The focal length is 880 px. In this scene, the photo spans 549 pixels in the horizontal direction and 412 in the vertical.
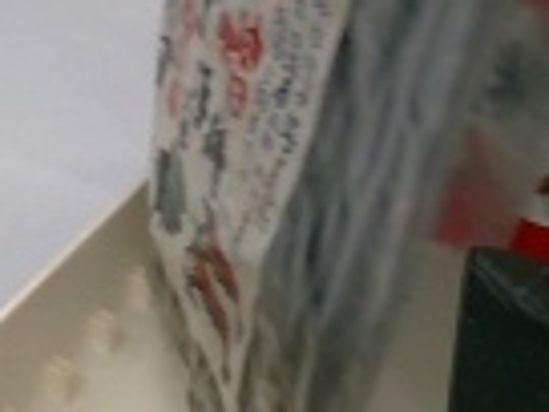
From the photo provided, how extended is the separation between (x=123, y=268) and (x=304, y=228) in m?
0.14

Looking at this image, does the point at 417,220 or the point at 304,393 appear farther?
the point at 304,393

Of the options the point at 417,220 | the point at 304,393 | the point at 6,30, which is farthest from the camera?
the point at 6,30

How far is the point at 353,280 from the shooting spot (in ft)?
0.53

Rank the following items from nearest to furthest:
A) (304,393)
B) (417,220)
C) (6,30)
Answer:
(417,220) → (304,393) → (6,30)

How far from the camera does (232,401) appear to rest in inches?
9.08

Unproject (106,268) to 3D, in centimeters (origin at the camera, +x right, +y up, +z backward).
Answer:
(-5.8, -2.1, -29.6)

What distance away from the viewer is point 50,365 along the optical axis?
282 mm

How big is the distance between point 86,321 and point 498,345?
0.719ft

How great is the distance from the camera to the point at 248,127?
0.653 ft

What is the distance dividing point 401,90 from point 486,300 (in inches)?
2.24

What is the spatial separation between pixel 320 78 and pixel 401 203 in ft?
0.11

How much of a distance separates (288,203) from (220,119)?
4.3 centimetres

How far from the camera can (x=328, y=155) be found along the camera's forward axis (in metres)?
0.17

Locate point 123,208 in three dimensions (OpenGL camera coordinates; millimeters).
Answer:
(-51, -1, -294)

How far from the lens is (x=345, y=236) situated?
16.4cm

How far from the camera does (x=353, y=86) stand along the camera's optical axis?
0.16 m

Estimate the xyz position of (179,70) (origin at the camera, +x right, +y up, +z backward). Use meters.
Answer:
(-0.027, 0.037, -0.244)

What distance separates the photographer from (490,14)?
0.13m

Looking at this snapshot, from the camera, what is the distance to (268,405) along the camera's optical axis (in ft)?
0.67

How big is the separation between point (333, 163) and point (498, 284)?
0.07m
